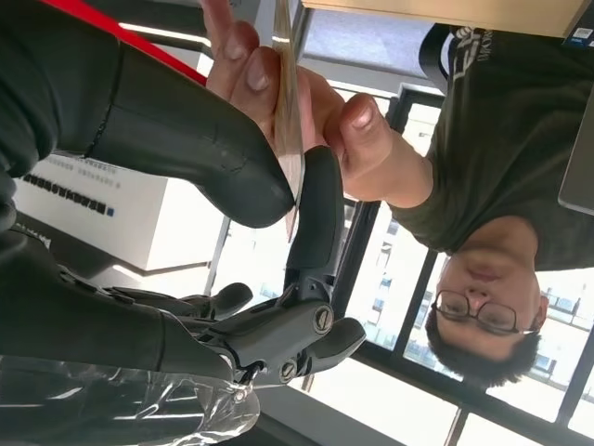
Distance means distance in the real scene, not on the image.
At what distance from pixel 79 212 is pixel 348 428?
2.56m

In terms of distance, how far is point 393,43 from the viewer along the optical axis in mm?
2760

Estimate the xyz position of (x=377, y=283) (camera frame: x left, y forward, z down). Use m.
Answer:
(-0.651, 3.250, 0.495)

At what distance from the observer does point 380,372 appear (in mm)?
3170

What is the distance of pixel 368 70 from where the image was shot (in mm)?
3367

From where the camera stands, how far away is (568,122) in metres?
0.72

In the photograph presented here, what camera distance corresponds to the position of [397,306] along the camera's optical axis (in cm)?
318.0

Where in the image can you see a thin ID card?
[287,84]

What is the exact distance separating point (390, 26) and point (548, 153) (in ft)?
6.98

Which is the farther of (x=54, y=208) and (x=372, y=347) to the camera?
(x=372, y=347)

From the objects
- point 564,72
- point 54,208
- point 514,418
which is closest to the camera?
point 564,72

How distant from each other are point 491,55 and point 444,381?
9.186 feet

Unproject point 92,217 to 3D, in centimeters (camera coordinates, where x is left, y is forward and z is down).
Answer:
(109.9, 212.5, -2.7)

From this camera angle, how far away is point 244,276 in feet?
11.68

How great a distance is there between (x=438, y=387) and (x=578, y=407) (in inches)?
35.98

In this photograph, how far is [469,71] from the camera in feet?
2.72

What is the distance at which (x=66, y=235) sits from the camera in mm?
2158

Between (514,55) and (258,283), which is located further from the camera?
(258,283)
